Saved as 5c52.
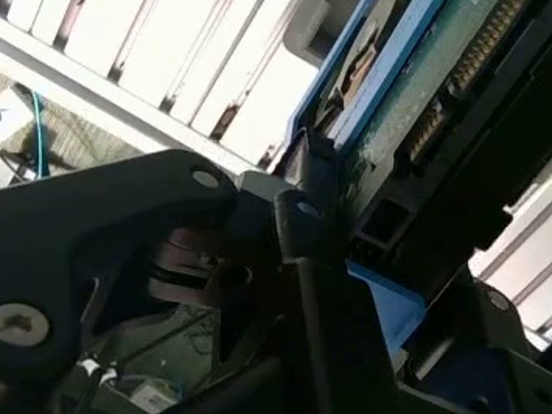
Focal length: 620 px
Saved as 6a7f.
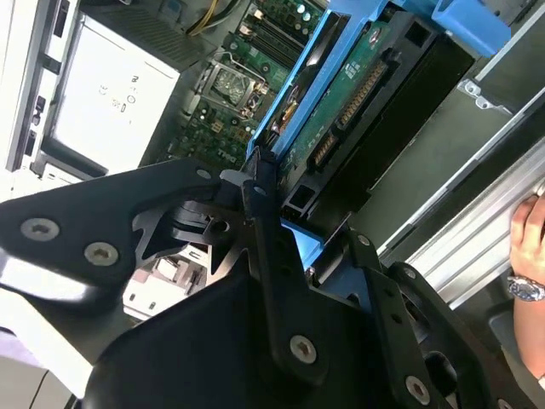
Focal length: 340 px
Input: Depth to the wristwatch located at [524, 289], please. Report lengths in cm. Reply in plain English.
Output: The photo places the wristwatch located at [524, 289] at a depth of 50.7cm.
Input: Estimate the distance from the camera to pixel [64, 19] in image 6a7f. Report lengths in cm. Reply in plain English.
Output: The depth of pixel [64, 19] in image 6a7f is 23.7cm.
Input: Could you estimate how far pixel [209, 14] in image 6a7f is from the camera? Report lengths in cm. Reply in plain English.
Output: The z-distance from the camera to pixel [209, 14] in image 6a7f is 34.1cm.
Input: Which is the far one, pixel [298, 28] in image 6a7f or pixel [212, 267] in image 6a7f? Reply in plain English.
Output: Out of pixel [298, 28] in image 6a7f and pixel [212, 267] in image 6a7f, the one further from the camera is pixel [298, 28] in image 6a7f.
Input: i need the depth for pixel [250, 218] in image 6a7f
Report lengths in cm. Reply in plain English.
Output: Pixel [250, 218] in image 6a7f lies at roughly 10.0cm from the camera.
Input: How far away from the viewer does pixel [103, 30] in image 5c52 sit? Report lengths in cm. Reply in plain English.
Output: The depth of pixel [103, 30] in image 5c52 is 42.6cm.
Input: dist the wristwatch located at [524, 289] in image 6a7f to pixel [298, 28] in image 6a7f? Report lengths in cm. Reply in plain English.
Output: The straight-line distance between the wristwatch located at [524, 289] in image 6a7f and pixel [298, 28] in image 6a7f is 49.9cm.
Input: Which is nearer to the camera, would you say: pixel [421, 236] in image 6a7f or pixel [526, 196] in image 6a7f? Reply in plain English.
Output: Of pixel [421, 236] in image 6a7f and pixel [526, 196] in image 6a7f, the shallower in depth is pixel [421, 236] in image 6a7f.
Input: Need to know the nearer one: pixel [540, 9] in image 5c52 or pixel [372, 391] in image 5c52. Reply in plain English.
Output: Of pixel [540, 9] in image 5c52 and pixel [372, 391] in image 5c52, nearest the camera position is pixel [372, 391] in image 5c52.
